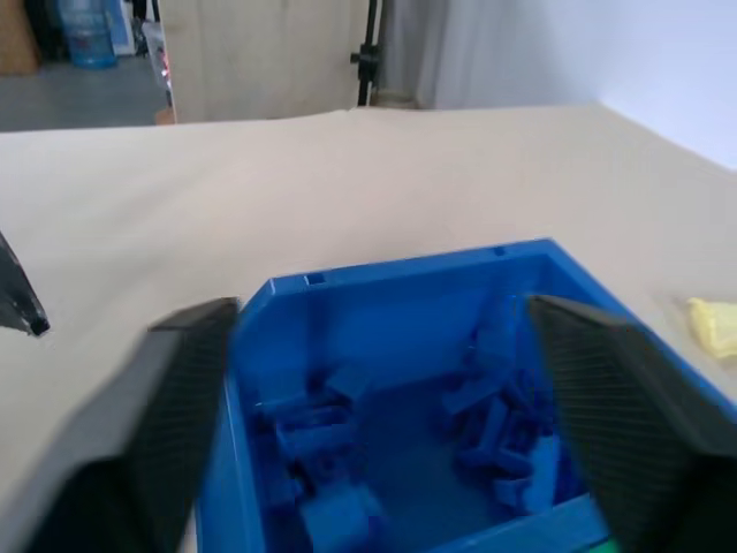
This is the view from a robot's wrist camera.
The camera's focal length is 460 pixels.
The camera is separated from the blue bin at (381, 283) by 20.5 centimetres.
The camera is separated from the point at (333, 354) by 21.5 centimetres.
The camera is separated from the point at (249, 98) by 89.9 centimetres.
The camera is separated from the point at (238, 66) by 85.8 centimetres.
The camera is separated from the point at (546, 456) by 20.6 centimetres.
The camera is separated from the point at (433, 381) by 24.7 centimetres.
